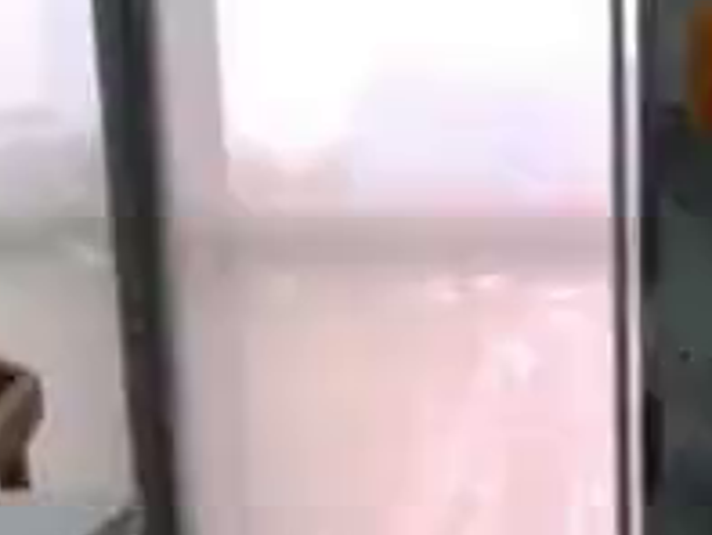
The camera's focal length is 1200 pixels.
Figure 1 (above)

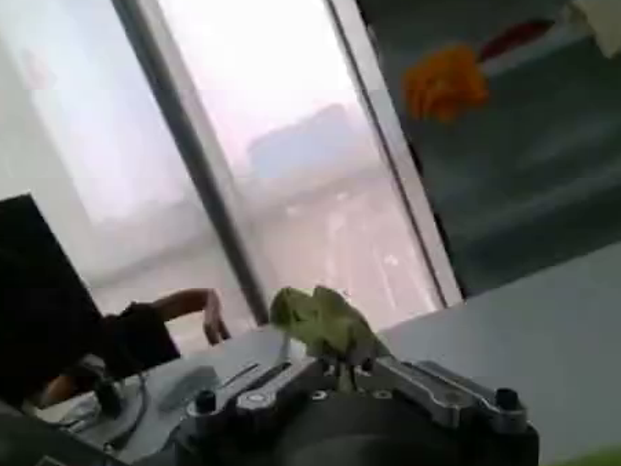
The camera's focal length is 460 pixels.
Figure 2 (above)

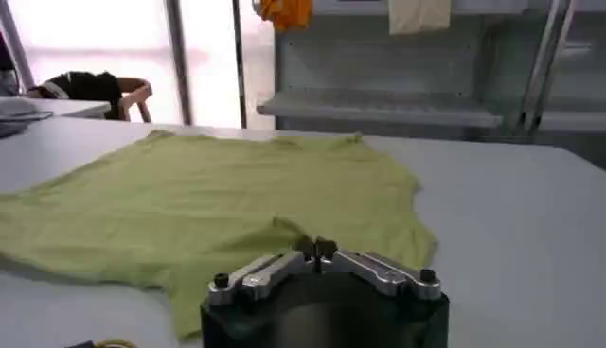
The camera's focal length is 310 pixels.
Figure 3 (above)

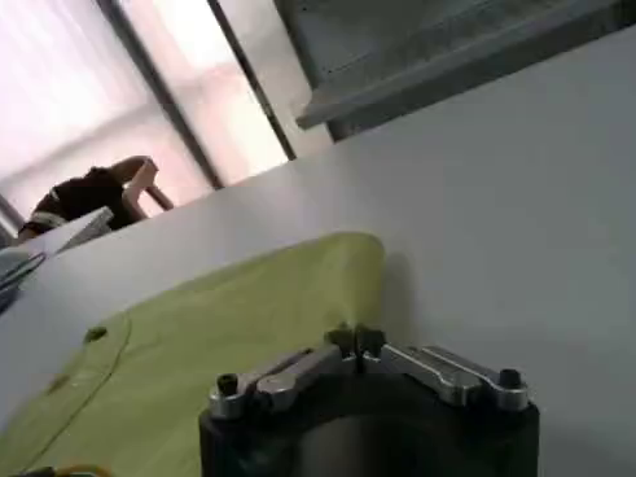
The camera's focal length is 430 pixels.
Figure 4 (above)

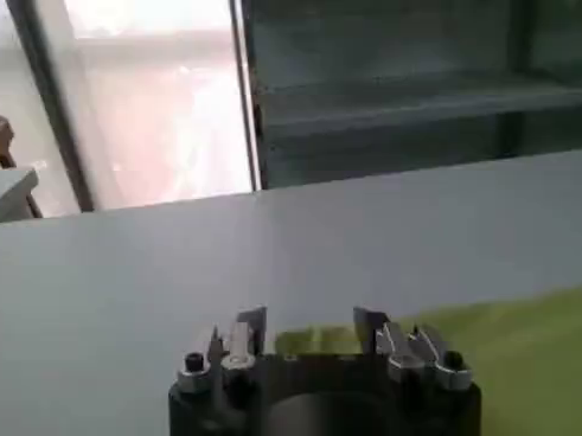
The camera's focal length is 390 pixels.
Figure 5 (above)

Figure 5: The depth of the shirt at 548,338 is 0.23 m.
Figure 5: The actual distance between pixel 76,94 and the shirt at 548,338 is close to 1.61 m.
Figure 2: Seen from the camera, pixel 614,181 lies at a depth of 1.09 m.
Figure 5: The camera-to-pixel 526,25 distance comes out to 1.30 m.
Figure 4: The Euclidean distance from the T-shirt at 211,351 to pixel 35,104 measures 2.22 m.
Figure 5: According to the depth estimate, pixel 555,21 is 1.30 m from the camera.
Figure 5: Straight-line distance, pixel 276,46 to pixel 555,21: 0.93 m.
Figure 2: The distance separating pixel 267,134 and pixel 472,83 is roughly 0.86 m.
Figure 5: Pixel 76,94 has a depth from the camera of 1.43 m.
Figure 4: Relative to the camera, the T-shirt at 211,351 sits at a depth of 0.30 m.
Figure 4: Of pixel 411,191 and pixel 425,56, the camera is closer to pixel 411,191.
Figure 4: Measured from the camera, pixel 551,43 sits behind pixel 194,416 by 0.97 m.
